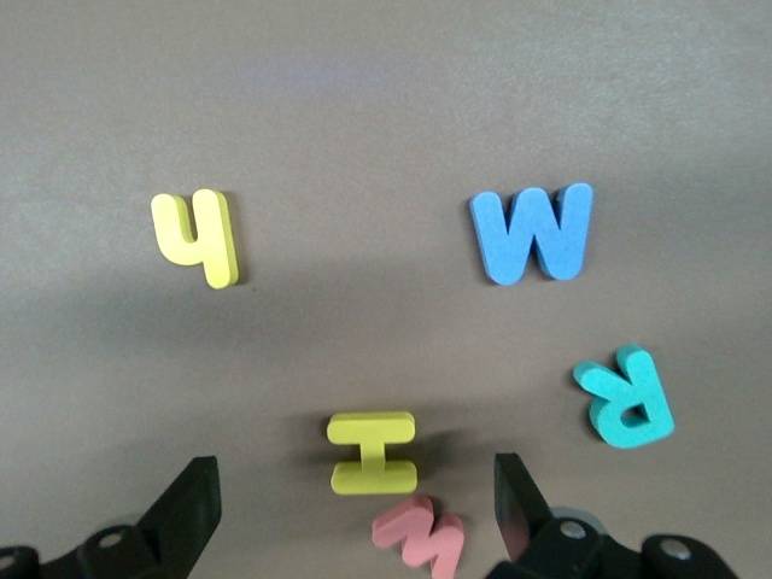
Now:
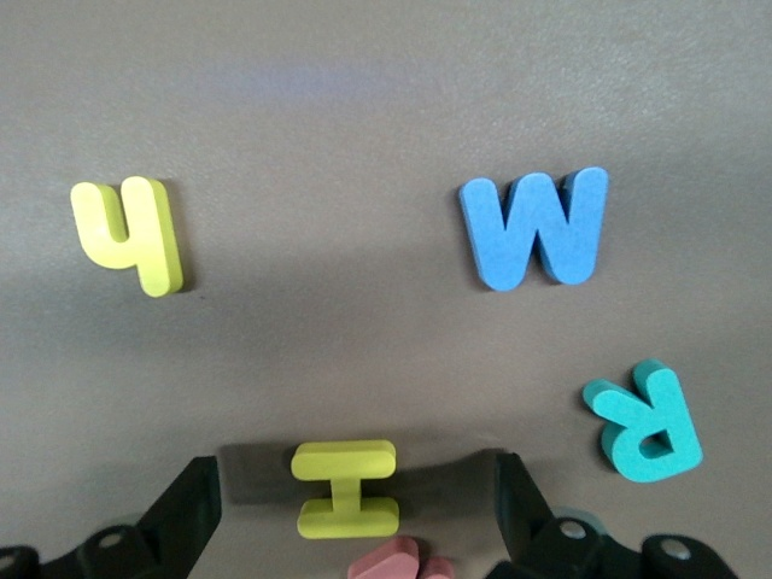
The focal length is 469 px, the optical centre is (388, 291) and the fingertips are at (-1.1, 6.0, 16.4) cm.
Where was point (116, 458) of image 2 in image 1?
[177, 426]
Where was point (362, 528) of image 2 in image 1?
[386, 486]
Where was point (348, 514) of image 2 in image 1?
[374, 474]
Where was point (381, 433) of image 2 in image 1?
[403, 405]
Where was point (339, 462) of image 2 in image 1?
[367, 428]
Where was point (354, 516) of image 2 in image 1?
[379, 476]
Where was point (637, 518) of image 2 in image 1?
[620, 480]
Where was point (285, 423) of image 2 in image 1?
[321, 396]
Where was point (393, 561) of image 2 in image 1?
[411, 515]
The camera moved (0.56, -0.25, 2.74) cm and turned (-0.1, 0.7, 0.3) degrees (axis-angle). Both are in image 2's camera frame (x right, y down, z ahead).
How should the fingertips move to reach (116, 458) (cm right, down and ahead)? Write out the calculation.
In image 1: (177, 426)
Lens distortion: small
With the camera's turn undone = (177, 426) rotated by (0.1, -0.7, -0.3) degrees = (171, 427)
Parallax in x = 171 - 116 = 55 px
Pixels from centre = 171 - 388 = -217 px
Depth = (focal length * move right - pixels from centre * move ahead) / parallax = (469 * 0.56 - (-217) * 2.74) / 55 = (262.64 - (-594.58)) / 55 = 857.22 / 55 = 15.6 cm
Right of the camera: about -9.2 cm
Down from the camera: about 5.7 cm
From the fingertips = (right, down, depth) - fingertips = (-9.2, 5.7, 15.6) - (-1.1, 6.0, 16.4) = (-8.1, -0.3, -0.8) cm
Between the fingers? no
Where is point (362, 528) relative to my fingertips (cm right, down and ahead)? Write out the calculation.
In image 1: (386, 486)
Lens distortion: small
With the camera's turn undone = (386, 486) rotated by (0.1, -0.7, -0.3) degrees = (381, 485)
Parallax in y = 485 - 528 = -43 px
Pixels from centre = 485 - 291 = 194 px
Depth = (focal length * move down - pixels from centre * move ahead) / parallax = (469 * (-0.25) - 194 * 2.74) / (-43) = (-117.25 - 531.56) / (-43) = -648.81 / (-43) = 15.1 cm
Right of the camera = (x - centre x) * depth / focal length = (362 - 388) * 15.1 / 469 = -0.8 cm
Down from the camera = (y - centre y) * depth / focal length = (528 - 291) * 15.1 / 469 = 7.6 cm
From the fingertips = (right, down, depth) - fingertips = (-0.8, 7.6, 15.1) - (-1.1, 6.0, 16.4) = (0.3, 1.6, -1.3) cm
Between the fingers? maybe
